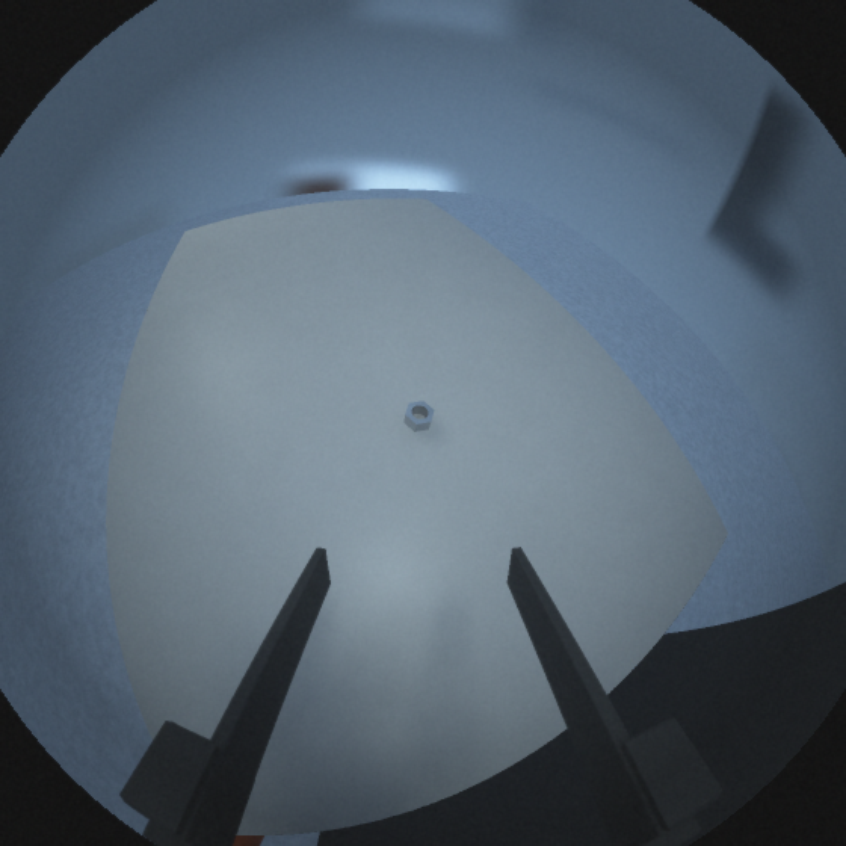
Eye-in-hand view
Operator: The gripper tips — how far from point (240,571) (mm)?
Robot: Around 169 millimetres
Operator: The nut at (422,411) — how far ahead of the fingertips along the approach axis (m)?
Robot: Around 0.192 metres
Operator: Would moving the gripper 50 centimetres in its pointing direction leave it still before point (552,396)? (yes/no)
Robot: No
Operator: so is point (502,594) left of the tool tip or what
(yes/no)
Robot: No
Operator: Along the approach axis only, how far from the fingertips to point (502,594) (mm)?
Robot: Around 85 millimetres
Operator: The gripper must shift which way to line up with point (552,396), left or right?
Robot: Right
